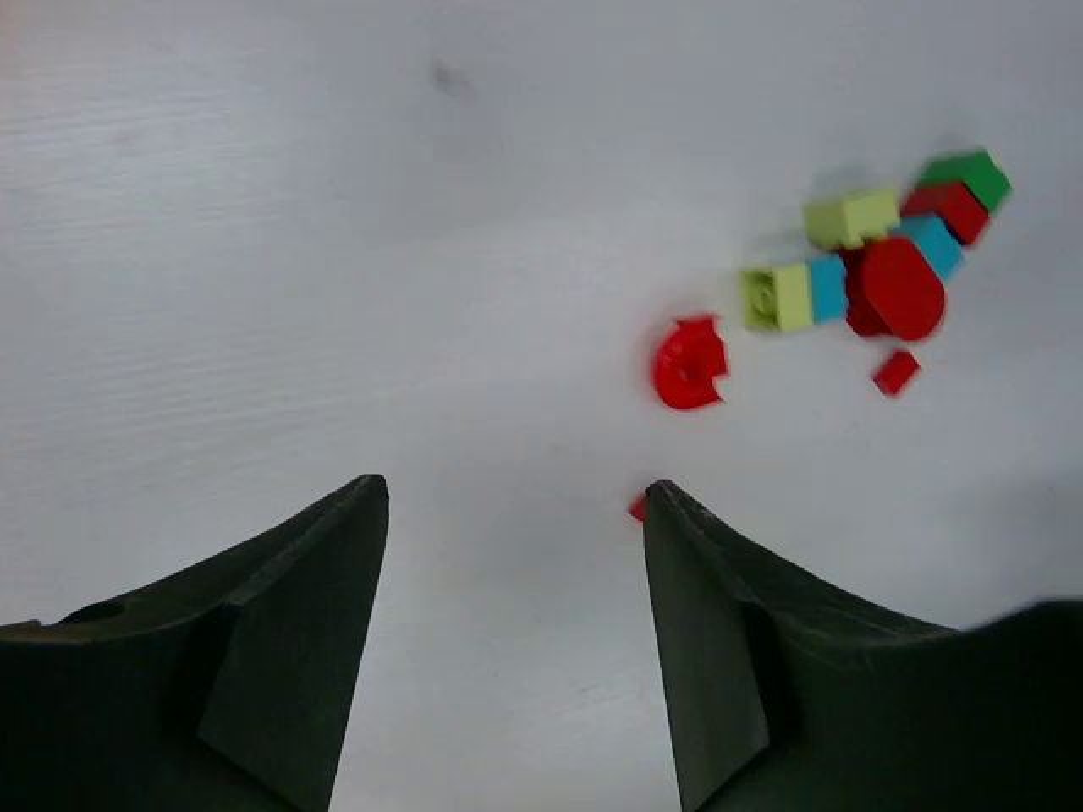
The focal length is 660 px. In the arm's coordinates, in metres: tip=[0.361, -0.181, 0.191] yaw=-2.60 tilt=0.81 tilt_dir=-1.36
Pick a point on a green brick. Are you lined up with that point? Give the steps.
Green brick: pixel (975, 168)
Going straight down, the gripper lands at: (407, 407)
Error right in the image ~ 0.288 m
Error up in the image ~ 0.122 m
Image right, in the arm's axes = (cos(yaw), sin(yaw)) = (cos(-2.60), sin(-2.60)) = (-0.857, -0.516)
Image up, in the arm's axes = (-sin(yaw), cos(yaw)) = (0.516, -0.857)
Move = error right * image right + error up * image up = 0.288 * (-0.857, -0.516) + 0.122 * (0.516, -0.857) = (-0.184, -0.253) m
New position = tip + move = (0.361, -0.181) + (-0.184, -0.253) = (0.177, -0.434) m
Length of the move = sqrt((-0.184)**2 + (-0.253)**2) = 0.313 m
Lined up (within 0.02 m)? 0.313 >= 0.02, so no
